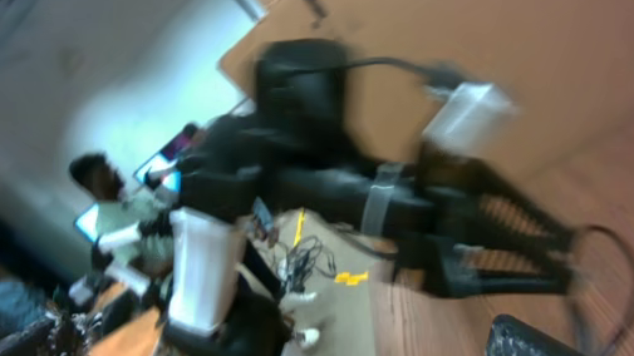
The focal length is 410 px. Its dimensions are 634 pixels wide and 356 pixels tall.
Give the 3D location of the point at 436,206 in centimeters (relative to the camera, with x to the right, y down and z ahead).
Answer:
(7.2, 1.7, 25.1)

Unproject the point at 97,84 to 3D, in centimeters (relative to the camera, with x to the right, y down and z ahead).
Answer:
(-176.9, -75.3, 316.6)

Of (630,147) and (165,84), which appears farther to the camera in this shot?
(165,84)

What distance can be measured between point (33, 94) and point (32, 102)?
64mm

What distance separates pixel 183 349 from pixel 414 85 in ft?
2.34

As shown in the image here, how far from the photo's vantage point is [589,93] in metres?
0.92

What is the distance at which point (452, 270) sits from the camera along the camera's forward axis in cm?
25.0

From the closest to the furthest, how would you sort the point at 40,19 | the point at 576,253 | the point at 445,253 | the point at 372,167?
the point at 445,253
the point at 372,167
the point at 576,253
the point at 40,19

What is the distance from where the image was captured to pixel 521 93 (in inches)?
36.23

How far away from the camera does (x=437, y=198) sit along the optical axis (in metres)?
0.25

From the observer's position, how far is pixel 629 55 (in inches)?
34.89

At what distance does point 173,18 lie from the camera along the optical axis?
3091 mm

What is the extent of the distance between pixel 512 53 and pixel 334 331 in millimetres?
1669

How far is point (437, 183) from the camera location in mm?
263

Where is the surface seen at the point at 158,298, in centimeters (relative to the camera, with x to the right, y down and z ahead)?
(-67.5, 51.7, 168.5)

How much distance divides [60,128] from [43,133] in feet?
0.50

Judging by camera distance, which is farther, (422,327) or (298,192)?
(422,327)

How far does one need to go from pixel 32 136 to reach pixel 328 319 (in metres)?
2.82

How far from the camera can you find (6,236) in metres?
2.90

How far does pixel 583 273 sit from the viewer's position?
731 millimetres

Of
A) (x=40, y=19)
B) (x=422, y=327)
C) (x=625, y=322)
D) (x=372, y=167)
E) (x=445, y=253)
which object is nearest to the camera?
(x=445, y=253)

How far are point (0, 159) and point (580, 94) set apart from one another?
390.7 cm

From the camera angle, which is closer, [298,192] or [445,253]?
[445,253]
